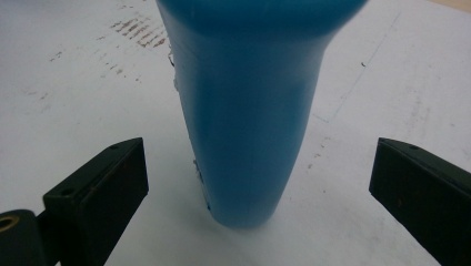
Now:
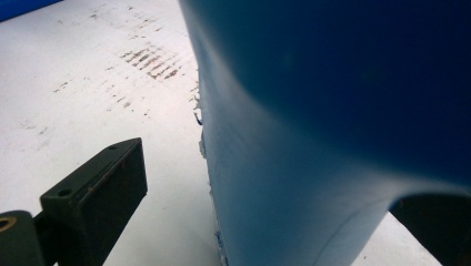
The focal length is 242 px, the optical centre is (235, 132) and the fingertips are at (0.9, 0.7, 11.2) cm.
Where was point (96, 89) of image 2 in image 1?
[89, 57]
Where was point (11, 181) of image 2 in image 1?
[21, 138]
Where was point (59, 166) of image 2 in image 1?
[62, 126]
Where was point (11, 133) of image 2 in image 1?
[15, 98]
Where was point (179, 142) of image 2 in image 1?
[168, 103]
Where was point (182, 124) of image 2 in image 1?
[170, 87]
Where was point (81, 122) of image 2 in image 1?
[78, 88]
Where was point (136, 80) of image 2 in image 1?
[126, 48]
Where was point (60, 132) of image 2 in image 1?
[59, 97]
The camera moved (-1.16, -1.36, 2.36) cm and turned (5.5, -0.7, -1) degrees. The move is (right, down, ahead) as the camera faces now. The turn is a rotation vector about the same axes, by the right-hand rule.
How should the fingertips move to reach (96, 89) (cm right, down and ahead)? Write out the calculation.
Match in image 1: (89, 57)
Lens distortion: small
Without the rotation = (89, 57) rotated by (-5.5, 0.7, 1) degrees = (98, 80)
Disparity in y = 80 - 89 = -9 px, too small to triangulate
Estimated depth ≈ 22.9 cm
Right of the camera = (x - centre x) * depth / focal length = (96 - 235) * 22.9 / 242 = -13.2 cm
Down from the camera = (y - centre y) * depth / focal length = (89 - 132) * 22.9 / 242 = -4.1 cm
Offset = (right, down, depth) - fingertips = (-13.2, -4.1, 22.9) - (0.9, 0.7, 11.2) = (-14.1, -4.8, 11.7) cm
Between the fingers? no
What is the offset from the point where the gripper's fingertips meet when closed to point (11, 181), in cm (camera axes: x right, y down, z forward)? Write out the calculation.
Match in image 1: (21, 138)
Lens distortion: small
Without the rotation = (21, 138) rotated by (-5.5, 0.7, 1) degrees = (25, 157)
Disparity in y = 157 - 181 = -24 px
Pixels from centre = 157 - 132 = 25 px
Depth = (focal length * move down - pixels from centre * move ahead) / disparity = (242 * (-1.36) - 25 * 2.36) / (-24) = (-329.12 - 59) / (-24) = -388.12 / (-24) = 16.2 cm
Right of the camera = (x - centre x) * depth / focal length = (11 - 235) * 16.2 / 242 = -15.0 cm
Down from the camera = (y - centre y) * depth / focal length = (181 - 132) * 16.2 / 242 = 3.3 cm
Offset = (right, down, depth) - fingertips = (-15.0, 3.3, 16.2) - (0.9, 0.7, 11.2) = (-15.9, 2.6, 5.0) cm
Between the fingers? no
